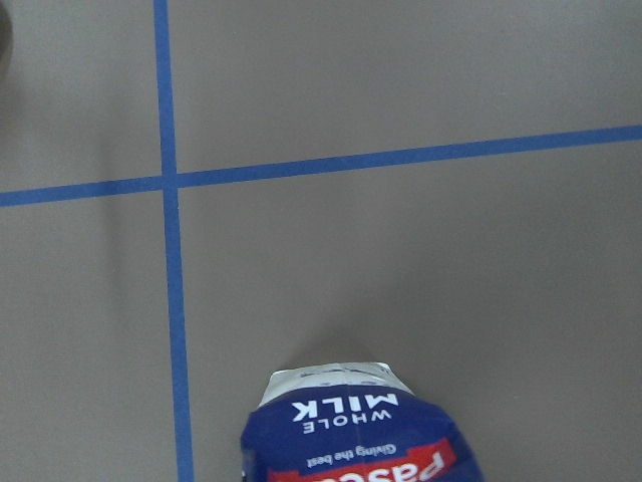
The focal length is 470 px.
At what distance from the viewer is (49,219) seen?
31.3 cm

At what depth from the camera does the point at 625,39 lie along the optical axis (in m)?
0.317

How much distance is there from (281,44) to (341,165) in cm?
9.6

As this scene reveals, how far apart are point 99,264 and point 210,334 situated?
0.087m

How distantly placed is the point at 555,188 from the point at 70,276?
0.323 m

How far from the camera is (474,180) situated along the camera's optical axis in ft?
1.009

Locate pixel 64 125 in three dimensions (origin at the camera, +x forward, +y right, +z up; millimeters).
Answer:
(322, -177, 82)

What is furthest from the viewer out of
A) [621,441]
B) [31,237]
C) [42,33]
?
[42,33]

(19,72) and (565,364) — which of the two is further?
(19,72)

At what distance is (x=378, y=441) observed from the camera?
0.192 m

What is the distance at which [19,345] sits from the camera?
302 mm

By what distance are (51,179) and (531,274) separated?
324 millimetres

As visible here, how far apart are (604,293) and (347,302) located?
163 millimetres

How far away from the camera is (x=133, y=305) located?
303 millimetres

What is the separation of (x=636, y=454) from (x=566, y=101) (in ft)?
0.745

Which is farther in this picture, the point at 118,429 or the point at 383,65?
the point at 383,65

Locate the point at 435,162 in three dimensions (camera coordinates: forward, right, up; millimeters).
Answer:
(310, 76, 54)

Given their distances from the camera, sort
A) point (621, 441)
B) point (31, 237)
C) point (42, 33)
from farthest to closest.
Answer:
point (42, 33) > point (31, 237) > point (621, 441)

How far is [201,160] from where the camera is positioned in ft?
1.034

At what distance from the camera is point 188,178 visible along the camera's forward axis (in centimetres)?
31.4

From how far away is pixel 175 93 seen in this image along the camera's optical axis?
1.058ft

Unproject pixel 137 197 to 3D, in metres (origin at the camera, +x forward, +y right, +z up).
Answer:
(0.313, -0.123, 0.031)

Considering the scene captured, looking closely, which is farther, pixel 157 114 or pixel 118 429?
pixel 157 114
